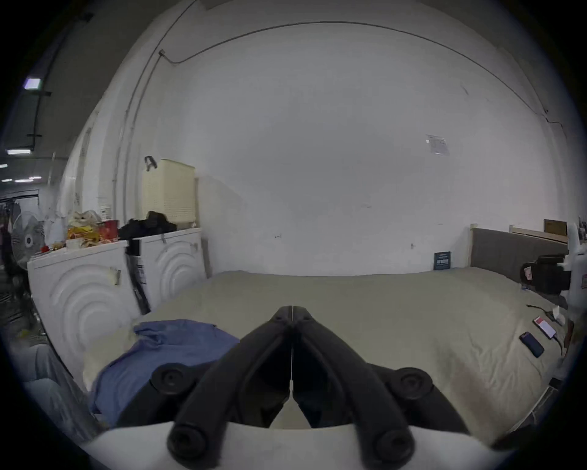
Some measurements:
Input: Please identify which of pixel (207, 222) and pixel (397, 282) is nearest the camera.
Output: Pixel (397, 282).
Input: pixel (186, 277) further than 0.65 meters from cam
Answer yes or no.
Output: Yes.
Input: What's the camera's distance to pixel (219, 149) (m)?
Output: 1.24 meters.
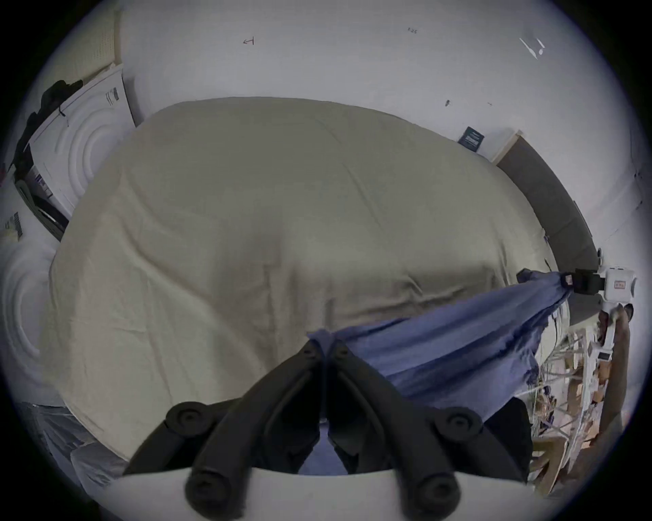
Input: Please identify which of pixel (172, 194) and pixel (192, 144) is nearest the camera.
Output: Pixel (172, 194).
Input: pixel (306, 264) further than 0.1 meters from cam
Answer yes or no.
Output: Yes.
Input: What's the camera's distance to pixel (286, 149) (m)?
Output: 0.40 meters.
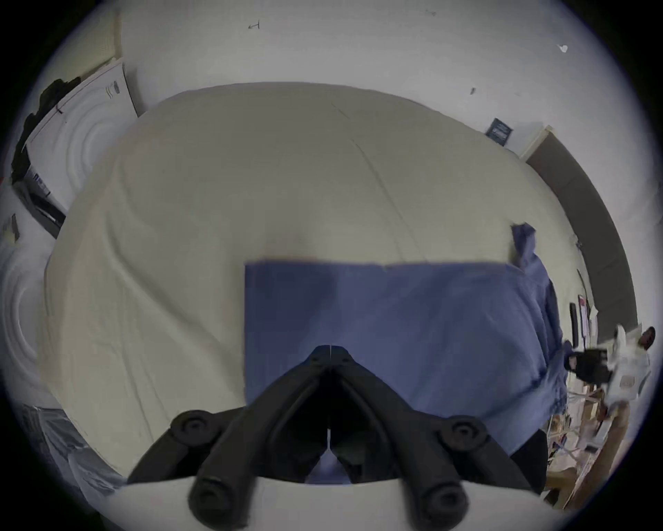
Input: Please identify which of pixel (442, 232) and pixel (302, 236) is nearest the camera.
Output: Pixel (302, 236).
Input: pixel (346, 280) further than 0.1 meters from cam
Answer yes or no.
Output: Yes.
Input: What's the camera's distance to pixel (286, 301) (m)?
Output: 0.19 meters.
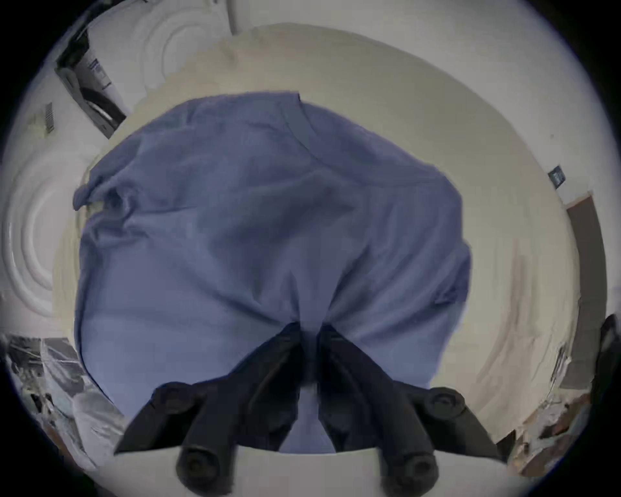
Input: Please identify which of pixel (316, 111) and pixel (212, 219) is nearest the camera.
Output: Pixel (212, 219).
Input: pixel (179, 128) further than 0.3 meters from cam
Answer yes or no.
Output: No.
Input: What's the camera's distance to pixel (275, 207) (m)?
Output: 0.13 meters.
